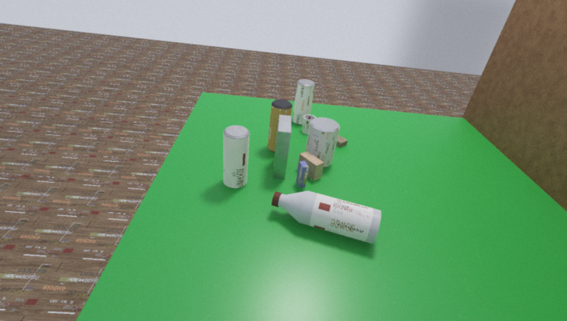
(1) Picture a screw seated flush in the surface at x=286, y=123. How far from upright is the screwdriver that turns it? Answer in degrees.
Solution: 0
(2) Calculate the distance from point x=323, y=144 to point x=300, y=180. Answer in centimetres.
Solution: 11.1
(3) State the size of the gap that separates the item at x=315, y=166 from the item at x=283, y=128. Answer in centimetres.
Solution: 3.1
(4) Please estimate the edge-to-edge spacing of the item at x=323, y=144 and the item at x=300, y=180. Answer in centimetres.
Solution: 7.1
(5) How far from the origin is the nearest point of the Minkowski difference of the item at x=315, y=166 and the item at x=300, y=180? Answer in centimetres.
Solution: 2.6
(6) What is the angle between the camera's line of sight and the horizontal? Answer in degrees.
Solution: 33
